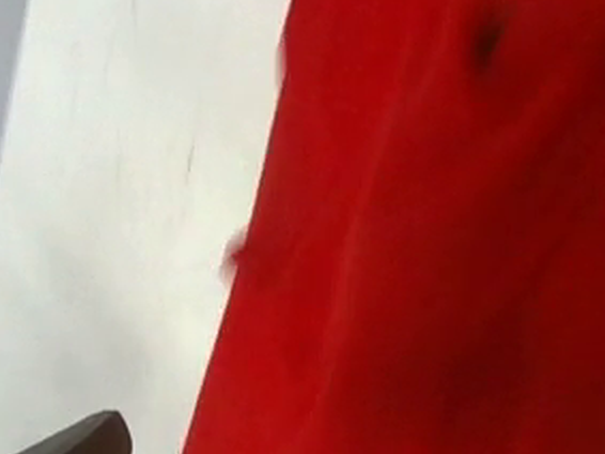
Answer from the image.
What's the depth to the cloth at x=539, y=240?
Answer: 6.8in
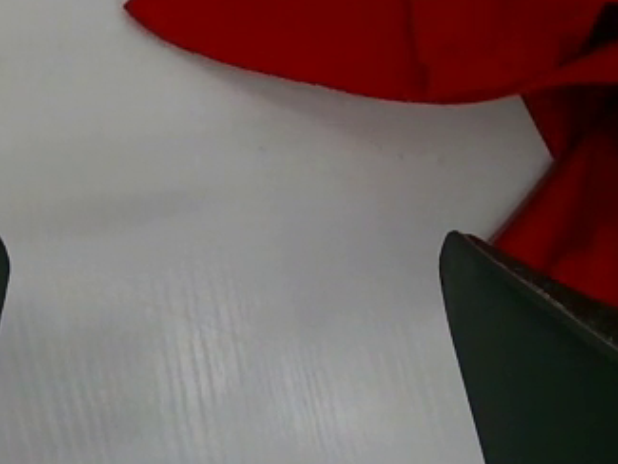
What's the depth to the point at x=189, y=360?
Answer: 9.7in
